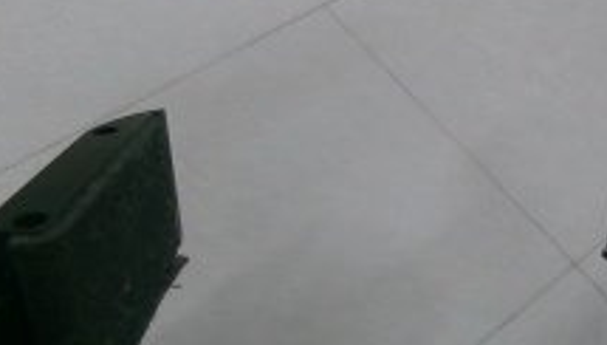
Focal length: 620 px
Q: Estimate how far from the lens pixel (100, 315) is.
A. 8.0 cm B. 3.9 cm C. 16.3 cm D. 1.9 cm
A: A
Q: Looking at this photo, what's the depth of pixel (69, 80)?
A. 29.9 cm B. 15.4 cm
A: B
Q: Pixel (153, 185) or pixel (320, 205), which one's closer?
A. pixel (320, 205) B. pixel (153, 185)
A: B
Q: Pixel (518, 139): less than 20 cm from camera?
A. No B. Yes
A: B
